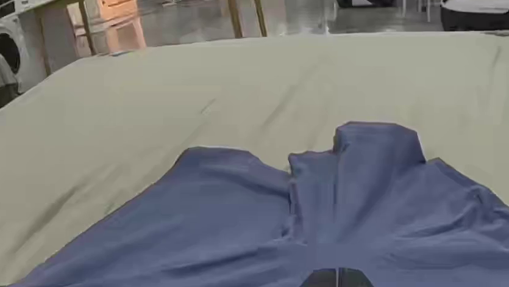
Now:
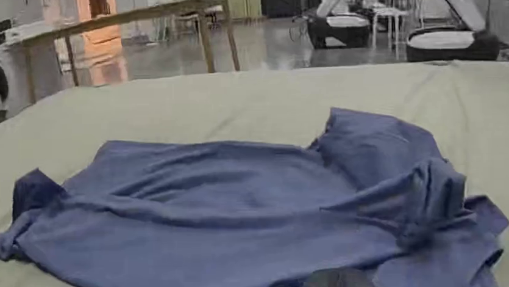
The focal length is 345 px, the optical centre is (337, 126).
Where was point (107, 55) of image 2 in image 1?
[123, 17]
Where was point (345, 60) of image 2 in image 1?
[373, 21]
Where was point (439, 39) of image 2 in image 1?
[477, 3]
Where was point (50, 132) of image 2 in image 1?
[62, 116]
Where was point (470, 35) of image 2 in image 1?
out of view
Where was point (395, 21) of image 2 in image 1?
out of view
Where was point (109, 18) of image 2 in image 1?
out of view
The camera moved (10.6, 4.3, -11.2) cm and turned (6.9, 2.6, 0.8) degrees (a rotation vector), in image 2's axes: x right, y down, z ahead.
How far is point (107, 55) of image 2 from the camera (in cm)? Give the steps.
Same point in image 1: (123, 17)
Lens distortion: too large to triangulate
Depth ≈ 572.3 cm
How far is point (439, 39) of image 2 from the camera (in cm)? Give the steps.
Same point in image 1: (477, 3)
Lens distortion: too large to triangulate
Depth ≈ 238.8 cm
